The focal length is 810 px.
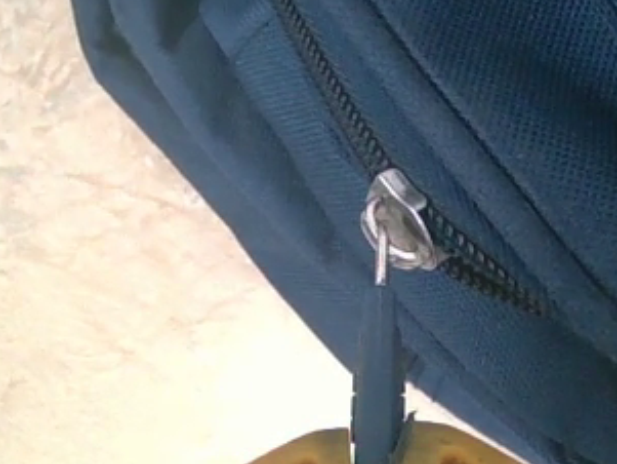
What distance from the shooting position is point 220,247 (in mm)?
232

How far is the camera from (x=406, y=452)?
85mm

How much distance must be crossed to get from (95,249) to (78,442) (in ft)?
0.19

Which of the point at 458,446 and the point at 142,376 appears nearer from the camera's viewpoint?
the point at 458,446

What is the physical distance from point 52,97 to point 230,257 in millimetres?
87

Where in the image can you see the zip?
(306, 58)

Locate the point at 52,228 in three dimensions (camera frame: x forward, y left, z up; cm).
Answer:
(26.4, 8.1, 0.1)

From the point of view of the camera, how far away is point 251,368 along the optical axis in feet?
0.74

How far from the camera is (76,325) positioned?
0.841 feet

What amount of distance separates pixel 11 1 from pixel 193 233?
0.369 ft

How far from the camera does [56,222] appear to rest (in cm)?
26.3

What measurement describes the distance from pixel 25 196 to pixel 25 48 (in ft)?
0.16

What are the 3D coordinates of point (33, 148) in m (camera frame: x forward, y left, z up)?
(0.270, 0.089, 0.027)

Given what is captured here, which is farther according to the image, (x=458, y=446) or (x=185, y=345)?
(x=185, y=345)

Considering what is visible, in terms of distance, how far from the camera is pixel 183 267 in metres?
0.24

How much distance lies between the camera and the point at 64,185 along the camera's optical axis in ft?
0.86

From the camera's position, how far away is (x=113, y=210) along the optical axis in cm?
25.2
